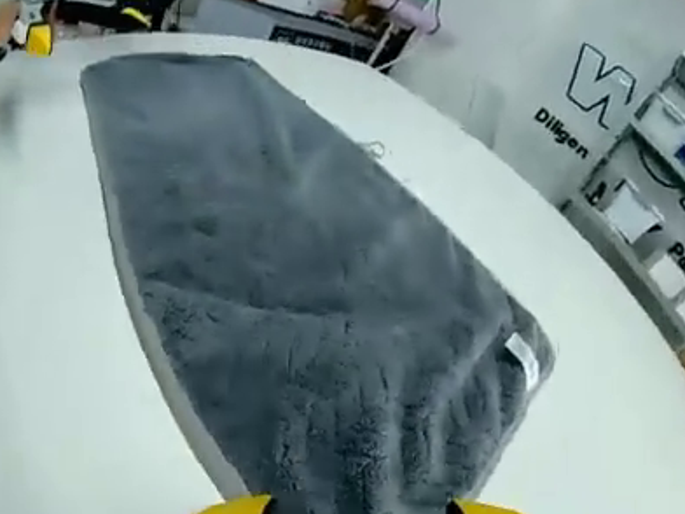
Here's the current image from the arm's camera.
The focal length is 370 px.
Q1. the depth at the point at column 486, row 58? Tell me briefly.
A1. Looks like 2.45 m.

Q2. Is the point at column 451, row 277 less than 0.19 m from the camera? Answer yes or no.
A2. No.

Q3. From this vantage point, how far off is the point at column 109, row 217? Tell me briefly.
A3. Roughly 0.23 m from the viewpoint.

Q4. From this vantage point, how far off is the point at column 519, row 125? Tell me briefly.
A4. I'd say 2.53 m.

Q5. By how much does the camera's distance to the point at column 671, row 271 exceed its distance to the point at column 437, row 331? Tell me briefly.
A5. The point at column 671, row 271 is farther by 1.27 m.

Q6. How far into the scene is the point at column 579, row 107, counting from the camera? Tell me briefly.
A6. Approximately 2.20 m.

